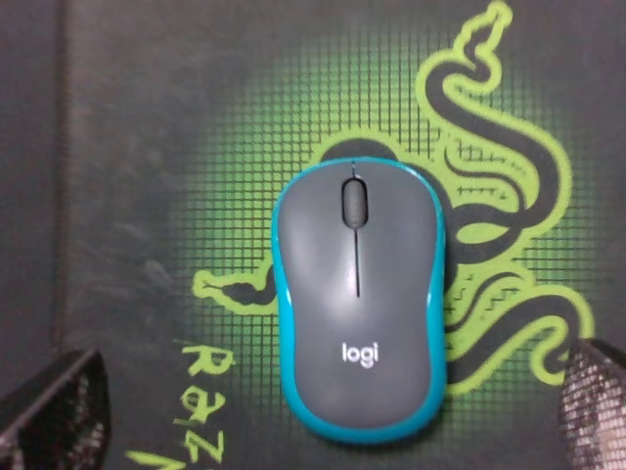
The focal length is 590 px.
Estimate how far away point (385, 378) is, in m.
0.177
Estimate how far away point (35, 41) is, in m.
0.230
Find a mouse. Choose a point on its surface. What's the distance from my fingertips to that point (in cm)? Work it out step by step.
Where the fingertips would meet: at (333, 389), depth ≈ 12.0 cm
Mouse: at (359, 230), depth ≈ 18.5 cm
Ahead = object depth - fingertip depth = 18.5 - 12.0 = 6.5 cm
Right of the fingertips ≈ 1.1 cm
Down from the fingertips ≈ -3.3 cm
Total distance = √(ahead² + right² + down²) = √(6.5² + 1.1² + (-3.3)²) = 7.4 cm
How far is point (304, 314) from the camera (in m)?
0.181
